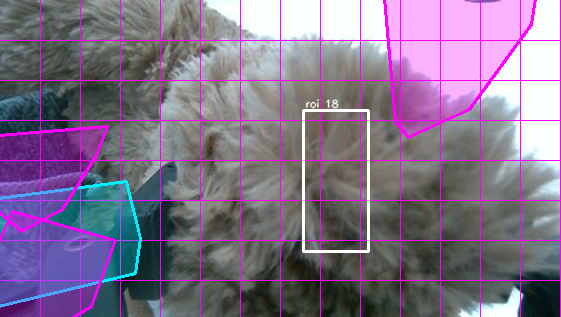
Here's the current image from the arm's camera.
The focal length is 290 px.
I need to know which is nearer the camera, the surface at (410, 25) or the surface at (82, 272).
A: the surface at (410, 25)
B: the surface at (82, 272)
B
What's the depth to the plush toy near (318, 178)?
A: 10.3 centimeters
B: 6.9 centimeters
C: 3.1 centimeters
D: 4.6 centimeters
B
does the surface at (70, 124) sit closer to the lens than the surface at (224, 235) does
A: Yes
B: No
B
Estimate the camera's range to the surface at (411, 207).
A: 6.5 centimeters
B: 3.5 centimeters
A
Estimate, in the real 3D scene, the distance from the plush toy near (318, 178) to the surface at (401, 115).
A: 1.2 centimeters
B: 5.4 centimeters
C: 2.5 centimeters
C
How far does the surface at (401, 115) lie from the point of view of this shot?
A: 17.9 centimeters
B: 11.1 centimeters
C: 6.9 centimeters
C
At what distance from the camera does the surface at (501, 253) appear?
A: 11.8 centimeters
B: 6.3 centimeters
B
